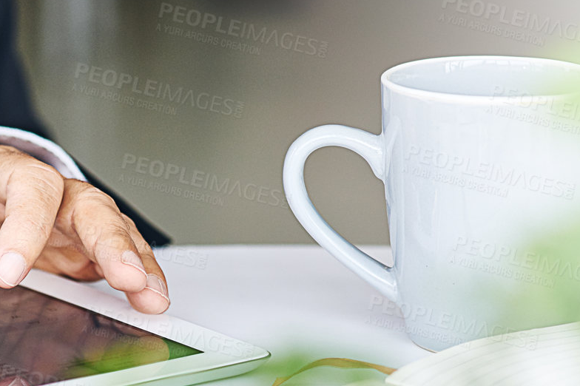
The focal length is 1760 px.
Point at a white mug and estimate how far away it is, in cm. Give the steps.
Pixel: (475, 192)
Opposite edges: (401, 310), (562, 61)
Size in the image = sqrt((562 - 401)**2 + (310 - 61)**2) = 297 px
Real size ~ 10.4 cm
Depth = focal length * real size / size in the image = 1760 * 10.4 / 297 = 61.6 cm
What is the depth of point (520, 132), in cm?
60.4
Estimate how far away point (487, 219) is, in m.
0.619
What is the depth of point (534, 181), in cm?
61.1
